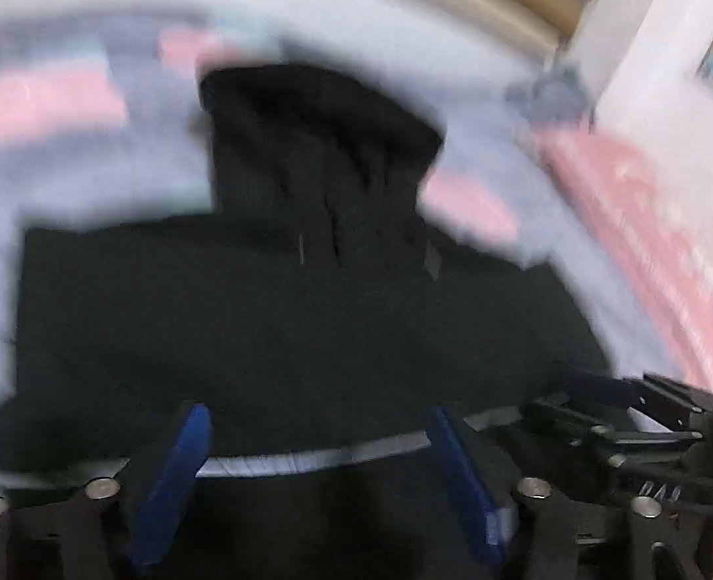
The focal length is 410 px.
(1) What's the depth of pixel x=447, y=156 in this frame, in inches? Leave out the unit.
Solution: 24.1
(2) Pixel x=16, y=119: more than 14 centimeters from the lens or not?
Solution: yes
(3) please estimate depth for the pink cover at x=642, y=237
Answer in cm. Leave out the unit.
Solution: 62.2
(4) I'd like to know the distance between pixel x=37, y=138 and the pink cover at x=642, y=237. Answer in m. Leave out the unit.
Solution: 0.902
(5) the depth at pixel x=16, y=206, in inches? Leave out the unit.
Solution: 9.1
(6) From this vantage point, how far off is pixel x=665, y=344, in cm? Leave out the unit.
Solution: 51.0
